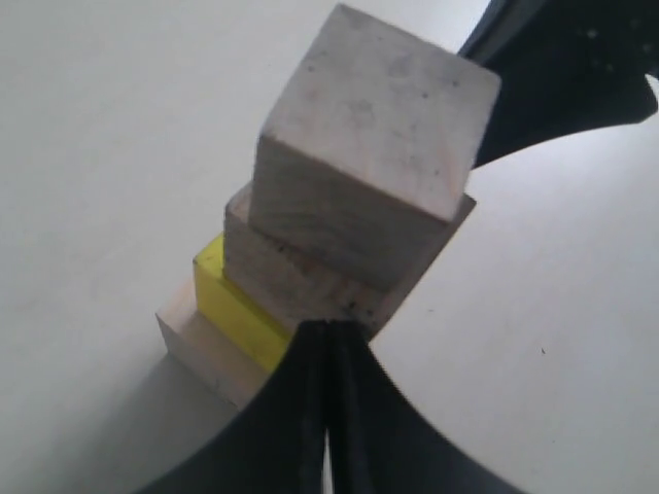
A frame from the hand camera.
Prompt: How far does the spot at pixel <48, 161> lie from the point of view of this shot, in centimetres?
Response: 32.5 cm

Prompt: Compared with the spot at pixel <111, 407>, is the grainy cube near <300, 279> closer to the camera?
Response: yes

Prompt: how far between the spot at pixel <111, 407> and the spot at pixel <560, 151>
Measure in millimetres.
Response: 371 mm

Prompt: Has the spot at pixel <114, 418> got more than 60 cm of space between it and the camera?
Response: no

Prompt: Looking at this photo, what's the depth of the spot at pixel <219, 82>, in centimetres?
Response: 37.9 cm

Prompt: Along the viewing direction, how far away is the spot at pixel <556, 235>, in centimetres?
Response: 37.8 cm

